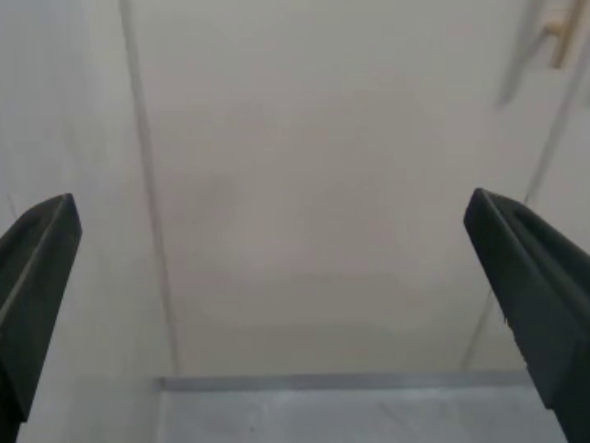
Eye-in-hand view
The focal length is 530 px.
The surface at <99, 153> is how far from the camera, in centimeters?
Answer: Looks like 41.9 cm.
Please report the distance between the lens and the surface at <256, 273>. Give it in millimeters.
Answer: Maybe 584 mm.
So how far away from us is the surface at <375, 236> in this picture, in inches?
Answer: About 22.5 in.
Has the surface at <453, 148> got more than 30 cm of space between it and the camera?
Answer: Yes
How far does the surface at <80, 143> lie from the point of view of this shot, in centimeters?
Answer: About 36.4 cm from the camera.
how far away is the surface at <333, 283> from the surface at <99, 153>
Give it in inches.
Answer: My estimate is 11.9 in.
